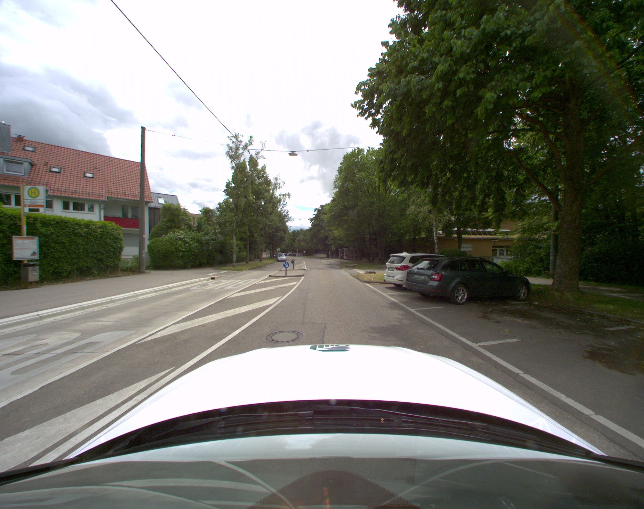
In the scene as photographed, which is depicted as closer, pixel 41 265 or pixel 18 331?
pixel 18 331

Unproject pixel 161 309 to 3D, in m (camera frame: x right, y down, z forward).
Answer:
(-4.66, 1.57, 6.79)

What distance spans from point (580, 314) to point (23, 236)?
18679mm

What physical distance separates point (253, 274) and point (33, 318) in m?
13.4

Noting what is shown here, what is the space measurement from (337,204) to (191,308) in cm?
2559

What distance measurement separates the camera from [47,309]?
20.5 ft

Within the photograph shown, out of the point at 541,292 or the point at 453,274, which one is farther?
the point at 541,292

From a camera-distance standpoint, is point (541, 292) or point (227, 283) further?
point (227, 283)

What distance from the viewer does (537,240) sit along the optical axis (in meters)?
15.8

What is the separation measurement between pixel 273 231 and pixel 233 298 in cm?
4702

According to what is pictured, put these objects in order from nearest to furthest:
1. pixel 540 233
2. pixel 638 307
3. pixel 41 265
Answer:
pixel 638 307 → pixel 41 265 → pixel 540 233

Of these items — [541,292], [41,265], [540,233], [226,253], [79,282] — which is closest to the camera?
[541,292]

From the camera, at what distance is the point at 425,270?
7574 millimetres

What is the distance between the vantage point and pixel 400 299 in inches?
317

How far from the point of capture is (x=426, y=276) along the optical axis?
7424 mm

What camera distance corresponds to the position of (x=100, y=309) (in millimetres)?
7046

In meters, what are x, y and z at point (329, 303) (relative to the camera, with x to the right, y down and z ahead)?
(0.10, 1.53, 7.36)

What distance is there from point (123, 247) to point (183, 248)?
566 centimetres

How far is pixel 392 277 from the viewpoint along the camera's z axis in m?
10.3

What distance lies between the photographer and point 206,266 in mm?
24977

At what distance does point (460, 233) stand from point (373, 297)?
24.1 metres

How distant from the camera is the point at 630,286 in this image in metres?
10.6

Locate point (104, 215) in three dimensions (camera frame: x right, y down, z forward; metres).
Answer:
(-21.45, -3.58, 23.29)
